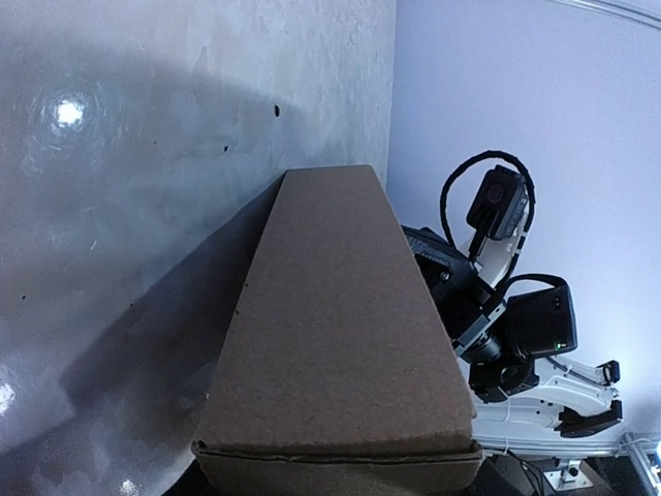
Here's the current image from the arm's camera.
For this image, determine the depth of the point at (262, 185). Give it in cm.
Approximately 18.3cm.
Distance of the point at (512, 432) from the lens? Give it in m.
The depth is 0.738m.
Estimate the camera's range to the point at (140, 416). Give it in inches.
The camera is 4.2in from the point at (140, 416).
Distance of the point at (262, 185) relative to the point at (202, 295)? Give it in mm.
~67mm
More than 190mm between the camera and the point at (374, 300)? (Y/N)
N.
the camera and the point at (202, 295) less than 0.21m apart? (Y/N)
Y.
